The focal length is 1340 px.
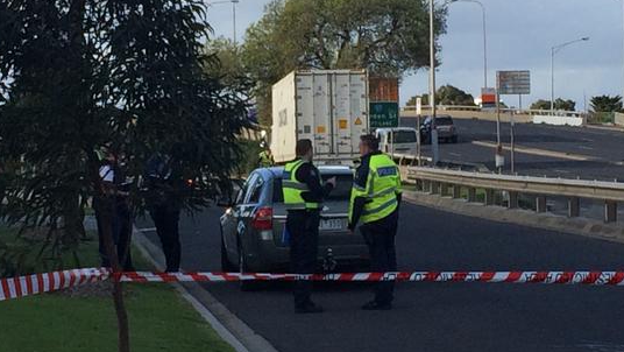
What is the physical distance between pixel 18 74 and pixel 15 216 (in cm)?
82

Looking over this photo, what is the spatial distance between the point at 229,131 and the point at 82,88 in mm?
897

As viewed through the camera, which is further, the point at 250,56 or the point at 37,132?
the point at 250,56

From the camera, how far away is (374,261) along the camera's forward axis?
1372cm

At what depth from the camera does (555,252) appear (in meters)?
19.3

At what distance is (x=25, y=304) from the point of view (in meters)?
12.9

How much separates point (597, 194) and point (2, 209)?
16073mm

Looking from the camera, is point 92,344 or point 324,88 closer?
point 92,344

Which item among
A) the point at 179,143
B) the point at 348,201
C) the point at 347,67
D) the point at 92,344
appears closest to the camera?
the point at 179,143

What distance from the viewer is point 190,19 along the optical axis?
7.71 metres

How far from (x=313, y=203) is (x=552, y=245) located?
296 inches

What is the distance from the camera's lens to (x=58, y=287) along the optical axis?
10298 millimetres

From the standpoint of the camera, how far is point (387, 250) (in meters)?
13.8

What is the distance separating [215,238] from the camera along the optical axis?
24.8 meters

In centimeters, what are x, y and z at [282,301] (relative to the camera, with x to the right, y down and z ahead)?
(-34, 143, 1532)

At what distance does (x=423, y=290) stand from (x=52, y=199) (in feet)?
28.2

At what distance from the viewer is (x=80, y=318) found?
12120mm

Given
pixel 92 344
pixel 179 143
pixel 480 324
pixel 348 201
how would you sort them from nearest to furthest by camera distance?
1. pixel 179 143
2. pixel 92 344
3. pixel 480 324
4. pixel 348 201

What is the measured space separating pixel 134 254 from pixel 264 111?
50.1 m

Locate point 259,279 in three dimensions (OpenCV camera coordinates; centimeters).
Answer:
(-60, 116, 1507)

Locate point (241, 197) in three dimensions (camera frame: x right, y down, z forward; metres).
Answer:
(-0.92, 0.28, 17.41)

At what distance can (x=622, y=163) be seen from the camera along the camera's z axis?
5508cm

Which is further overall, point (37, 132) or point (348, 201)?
point (348, 201)
